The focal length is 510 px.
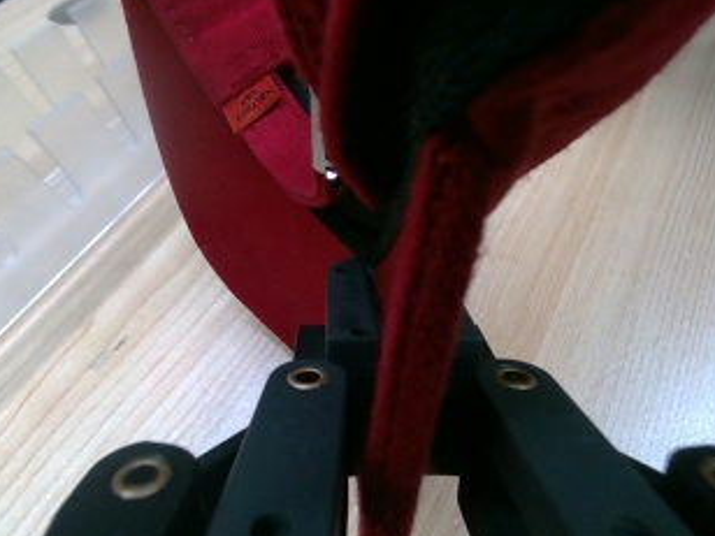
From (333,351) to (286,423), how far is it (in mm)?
19

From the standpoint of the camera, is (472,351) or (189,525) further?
(472,351)

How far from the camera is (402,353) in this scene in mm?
66

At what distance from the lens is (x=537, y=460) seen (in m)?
0.060

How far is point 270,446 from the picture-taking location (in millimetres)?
60

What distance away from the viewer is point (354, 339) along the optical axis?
0.082m

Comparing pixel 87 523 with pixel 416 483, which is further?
pixel 416 483

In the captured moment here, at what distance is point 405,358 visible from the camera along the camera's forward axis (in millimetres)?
66

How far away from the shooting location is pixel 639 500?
0.054 meters

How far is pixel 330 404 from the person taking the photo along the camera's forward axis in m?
0.069

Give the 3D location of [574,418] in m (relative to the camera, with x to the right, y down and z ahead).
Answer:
(0.029, 0.020, 0.068)

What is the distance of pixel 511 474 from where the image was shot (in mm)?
63

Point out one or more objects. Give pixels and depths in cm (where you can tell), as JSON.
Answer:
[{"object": "red cap", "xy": [421, 339], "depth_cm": 6.4}, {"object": "small orange tag", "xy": [256, 103]}, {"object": "metal strap clasp", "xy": [319, 149]}]

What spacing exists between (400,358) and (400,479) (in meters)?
0.020

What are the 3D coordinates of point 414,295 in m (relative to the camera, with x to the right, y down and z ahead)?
(0.007, 0.003, 0.062)

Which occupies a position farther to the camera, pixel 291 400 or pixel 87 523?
pixel 291 400

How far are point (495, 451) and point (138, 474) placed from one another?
1.81 inches
